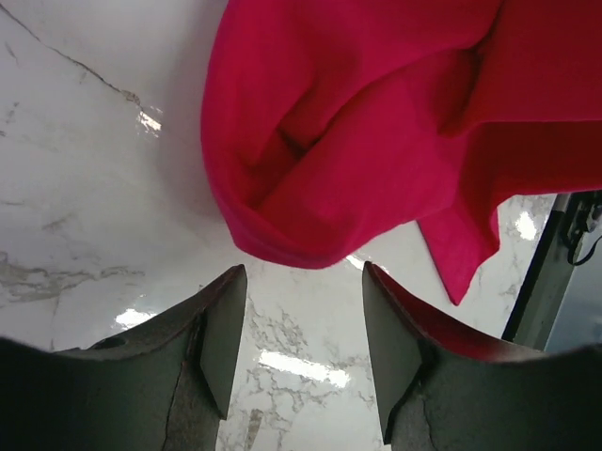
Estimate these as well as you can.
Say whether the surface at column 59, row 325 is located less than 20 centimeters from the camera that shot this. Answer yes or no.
yes
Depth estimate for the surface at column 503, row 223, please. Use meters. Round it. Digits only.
0.36
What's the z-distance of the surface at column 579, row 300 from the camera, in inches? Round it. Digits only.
23
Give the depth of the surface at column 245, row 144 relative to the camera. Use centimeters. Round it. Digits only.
15
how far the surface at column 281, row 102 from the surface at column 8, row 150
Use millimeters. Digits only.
95
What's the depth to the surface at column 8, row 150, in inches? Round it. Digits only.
5
